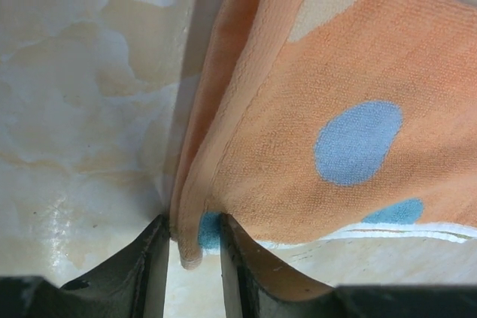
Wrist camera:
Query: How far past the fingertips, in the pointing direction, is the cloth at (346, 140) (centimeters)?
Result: 3.1
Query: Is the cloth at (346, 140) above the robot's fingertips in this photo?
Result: yes
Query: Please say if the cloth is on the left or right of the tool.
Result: right
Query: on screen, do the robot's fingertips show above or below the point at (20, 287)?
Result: above
